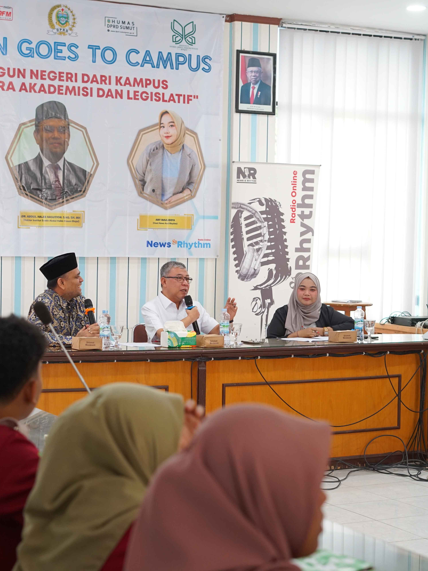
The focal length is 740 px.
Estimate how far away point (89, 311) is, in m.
4.59
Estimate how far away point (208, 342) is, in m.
4.25
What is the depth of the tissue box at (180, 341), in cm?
423.4
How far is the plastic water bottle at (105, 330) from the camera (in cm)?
414.8
